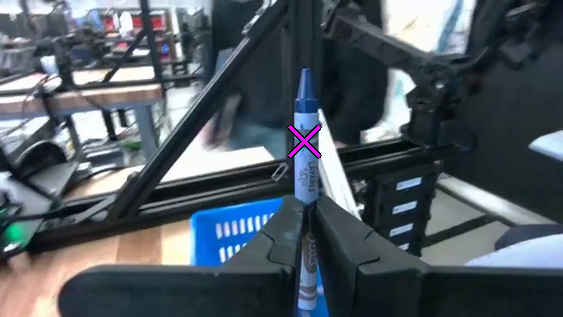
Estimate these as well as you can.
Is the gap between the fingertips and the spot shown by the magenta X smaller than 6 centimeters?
Yes
